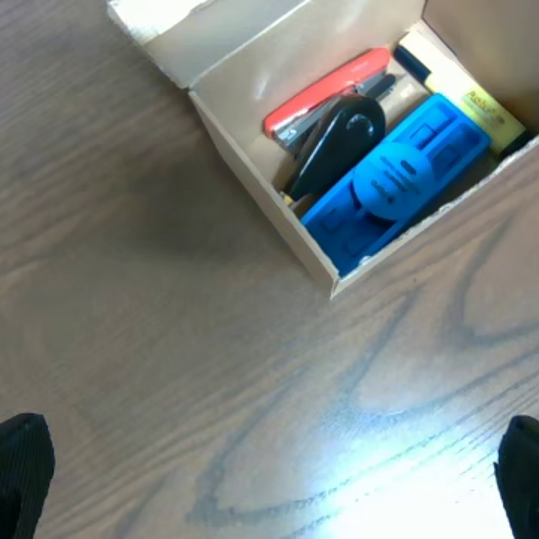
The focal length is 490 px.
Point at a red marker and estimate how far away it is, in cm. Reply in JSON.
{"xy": [354, 72], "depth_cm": 34.3}
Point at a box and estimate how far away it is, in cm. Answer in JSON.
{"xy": [241, 51], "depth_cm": 26.7}
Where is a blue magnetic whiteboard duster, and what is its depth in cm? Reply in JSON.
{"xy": [434, 144], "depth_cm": 32.8}
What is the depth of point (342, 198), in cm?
32.7
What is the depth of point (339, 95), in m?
0.347
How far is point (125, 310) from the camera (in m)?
0.352
